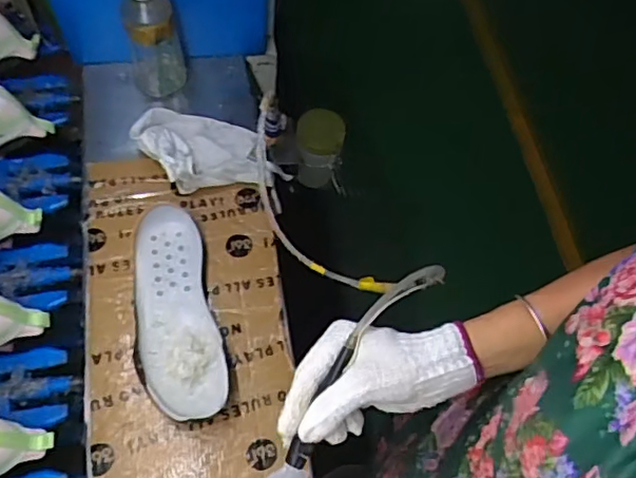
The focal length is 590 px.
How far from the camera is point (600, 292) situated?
31.5 cm

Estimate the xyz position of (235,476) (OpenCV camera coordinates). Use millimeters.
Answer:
(-87, 252, 640)

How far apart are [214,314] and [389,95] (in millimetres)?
397

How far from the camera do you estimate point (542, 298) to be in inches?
17.88

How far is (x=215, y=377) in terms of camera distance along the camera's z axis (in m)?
0.65

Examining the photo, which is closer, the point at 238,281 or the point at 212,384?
the point at 212,384

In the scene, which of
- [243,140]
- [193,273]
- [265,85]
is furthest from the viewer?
[265,85]

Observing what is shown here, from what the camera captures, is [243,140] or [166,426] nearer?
[166,426]

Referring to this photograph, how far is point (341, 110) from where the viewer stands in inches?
33.83

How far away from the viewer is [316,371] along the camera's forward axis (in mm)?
468

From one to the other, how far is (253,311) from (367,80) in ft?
1.14

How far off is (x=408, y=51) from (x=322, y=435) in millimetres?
511

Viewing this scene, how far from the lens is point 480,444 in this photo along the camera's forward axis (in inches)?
17.63

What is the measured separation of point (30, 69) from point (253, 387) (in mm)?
574

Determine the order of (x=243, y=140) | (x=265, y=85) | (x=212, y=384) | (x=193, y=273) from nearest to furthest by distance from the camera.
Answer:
(x=212, y=384) < (x=193, y=273) < (x=243, y=140) < (x=265, y=85)

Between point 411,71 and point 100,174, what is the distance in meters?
0.43

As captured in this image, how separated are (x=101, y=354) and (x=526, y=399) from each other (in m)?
0.50

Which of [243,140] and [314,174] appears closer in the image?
[243,140]

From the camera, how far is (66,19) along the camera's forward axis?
2.714 ft

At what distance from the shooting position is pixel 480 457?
435 millimetres

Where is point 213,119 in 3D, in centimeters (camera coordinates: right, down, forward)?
(-14.4, -16.4, 82.1)

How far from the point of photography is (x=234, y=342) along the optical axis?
701mm

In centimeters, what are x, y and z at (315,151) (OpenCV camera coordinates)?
(-0.3, -12.8, 86.8)
